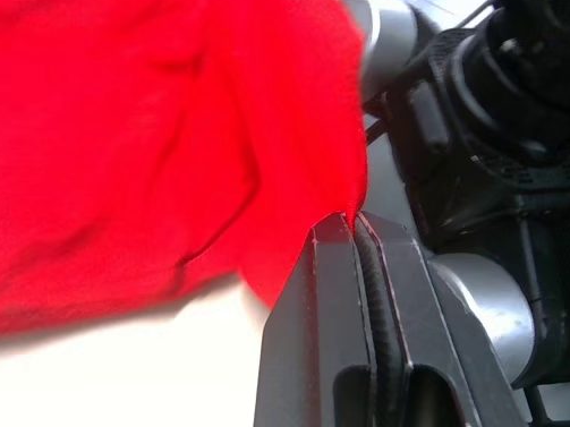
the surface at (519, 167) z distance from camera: 24.0 centimetres
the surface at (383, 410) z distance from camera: 6.3 centimetres
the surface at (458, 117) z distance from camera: 25.2 centimetres
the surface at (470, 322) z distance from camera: 6.4 centimetres
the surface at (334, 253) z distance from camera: 7.3 centimetres
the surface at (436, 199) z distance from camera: 28.7 centimetres
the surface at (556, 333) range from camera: 24.9 centimetres
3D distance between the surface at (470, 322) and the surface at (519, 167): 20.8 centimetres
